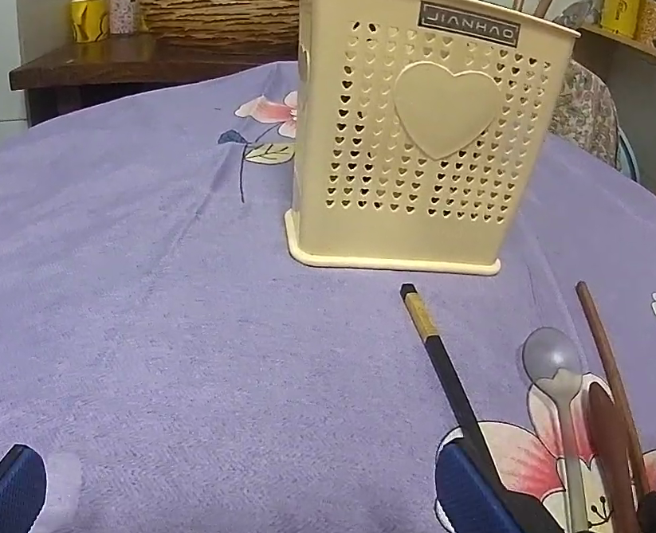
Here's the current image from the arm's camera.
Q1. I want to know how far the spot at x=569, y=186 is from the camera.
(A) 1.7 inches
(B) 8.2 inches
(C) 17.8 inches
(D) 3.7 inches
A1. (C)

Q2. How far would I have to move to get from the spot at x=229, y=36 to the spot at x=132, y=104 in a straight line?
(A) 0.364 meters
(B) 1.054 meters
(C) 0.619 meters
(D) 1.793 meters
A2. (A)

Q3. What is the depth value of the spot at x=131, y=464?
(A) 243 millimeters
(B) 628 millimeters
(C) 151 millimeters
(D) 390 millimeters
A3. (C)

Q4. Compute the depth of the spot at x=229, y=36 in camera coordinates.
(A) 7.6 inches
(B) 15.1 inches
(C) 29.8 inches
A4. (C)

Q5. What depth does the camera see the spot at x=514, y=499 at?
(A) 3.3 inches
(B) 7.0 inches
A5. (A)

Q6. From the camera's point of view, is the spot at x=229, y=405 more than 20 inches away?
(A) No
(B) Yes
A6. (A)

